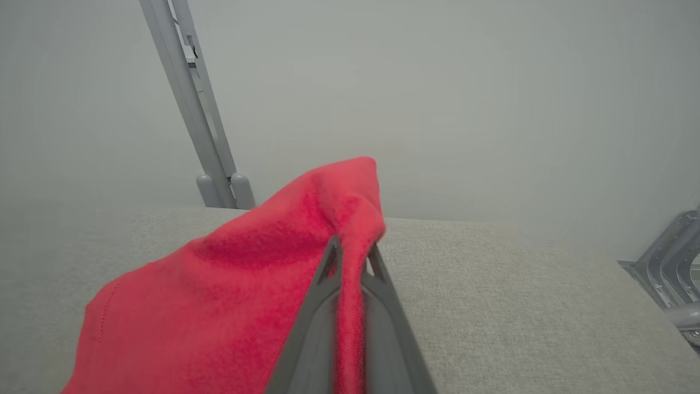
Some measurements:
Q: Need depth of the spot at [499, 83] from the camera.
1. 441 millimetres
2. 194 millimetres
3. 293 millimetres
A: 1
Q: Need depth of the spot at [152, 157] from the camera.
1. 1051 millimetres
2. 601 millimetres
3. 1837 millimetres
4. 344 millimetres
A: 2
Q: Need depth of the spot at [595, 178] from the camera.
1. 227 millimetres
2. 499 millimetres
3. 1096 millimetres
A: 2
